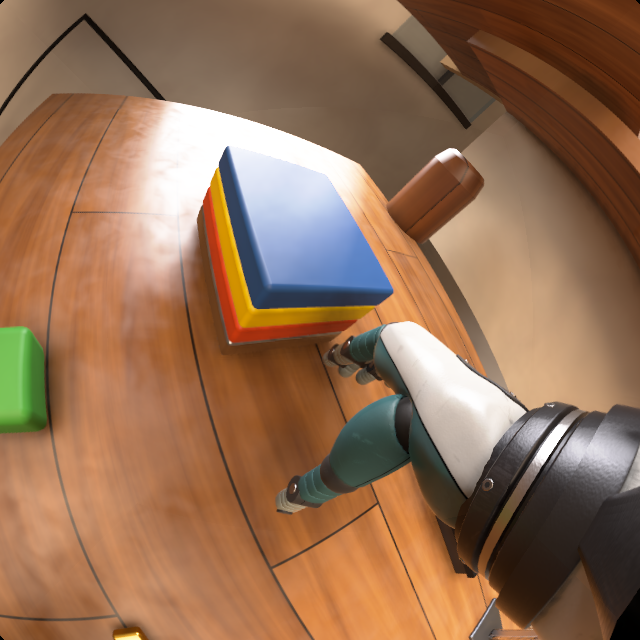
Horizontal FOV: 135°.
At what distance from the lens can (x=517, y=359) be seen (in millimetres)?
567

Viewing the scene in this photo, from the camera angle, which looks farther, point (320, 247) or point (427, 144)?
point (427, 144)

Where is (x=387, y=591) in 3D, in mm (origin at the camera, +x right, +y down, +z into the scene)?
(64, 259, 159)

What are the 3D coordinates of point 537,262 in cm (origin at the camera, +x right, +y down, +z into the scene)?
(54.2, -14.3, 51.2)

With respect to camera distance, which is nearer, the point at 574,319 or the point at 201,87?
the point at 574,319

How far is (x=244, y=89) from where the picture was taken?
2.479 ft

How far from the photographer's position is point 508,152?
1.690 feet

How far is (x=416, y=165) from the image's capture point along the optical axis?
4.788 ft

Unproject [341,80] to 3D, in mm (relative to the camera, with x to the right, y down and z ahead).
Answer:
(91, -1019, 833)

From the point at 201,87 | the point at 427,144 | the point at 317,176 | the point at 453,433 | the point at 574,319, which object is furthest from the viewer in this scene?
the point at 427,144

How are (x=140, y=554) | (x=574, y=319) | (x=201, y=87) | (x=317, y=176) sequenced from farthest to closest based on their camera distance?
(x=201, y=87)
(x=574, y=319)
(x=317, y=176)
(x=140, y=554)

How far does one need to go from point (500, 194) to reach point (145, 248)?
78.6cm

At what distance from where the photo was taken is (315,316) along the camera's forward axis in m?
0.200

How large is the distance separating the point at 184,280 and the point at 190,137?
294 mm

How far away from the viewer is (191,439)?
0.528 feet

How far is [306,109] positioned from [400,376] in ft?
4.133

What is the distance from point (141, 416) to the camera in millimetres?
148

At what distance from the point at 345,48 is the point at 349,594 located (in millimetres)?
1424

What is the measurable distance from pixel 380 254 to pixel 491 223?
409 millimetres

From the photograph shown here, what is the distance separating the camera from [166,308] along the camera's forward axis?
197 mm

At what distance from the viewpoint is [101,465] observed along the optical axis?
114 mm

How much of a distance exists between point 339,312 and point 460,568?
0.344 m

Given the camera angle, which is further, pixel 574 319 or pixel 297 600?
pixel 574 319
